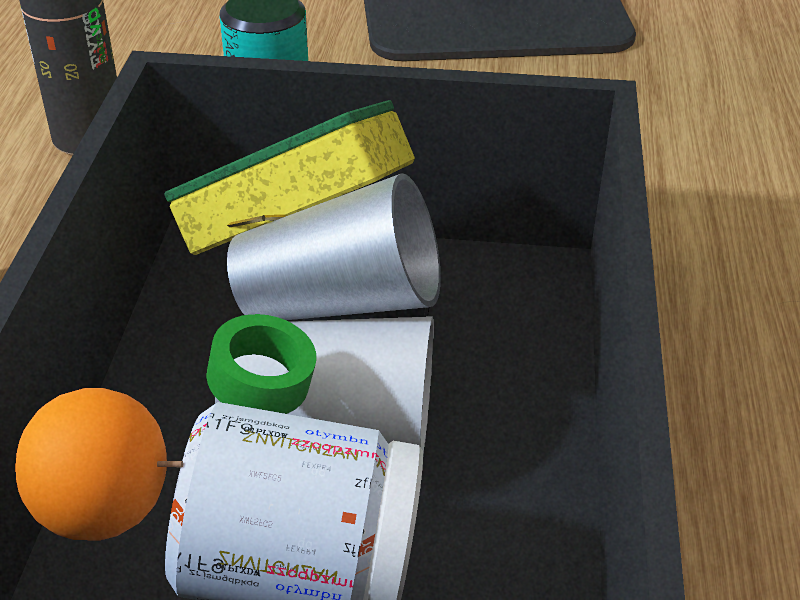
Please compute the straight-line distance between the cup at [340, 257] and the sponge at [291, 175]. Give it in inches.
Answer: My estimate is 2.4 inches.
What is the true 3D distance from the point at [134, 578] to the jar at [291, 509] in inches?
Answer: Just about 5.5 inches.
What depth does the camera see the jar at [291, 509] at in inches?
Answer: 17.4 inches or so.
